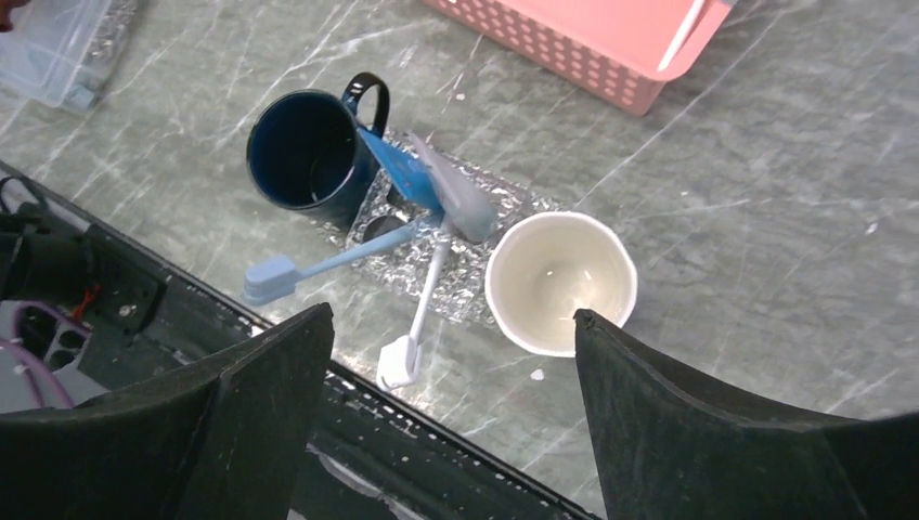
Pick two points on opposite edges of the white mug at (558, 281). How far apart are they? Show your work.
True size ≈ 8.2 cm
Opposite edges: (496, 321), (621, 242)
Size in the image = √((621 − 496)² + (321 − 242)²) = 148 px
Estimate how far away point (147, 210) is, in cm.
46.5
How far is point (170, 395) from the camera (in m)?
0.077
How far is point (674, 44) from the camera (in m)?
0.366
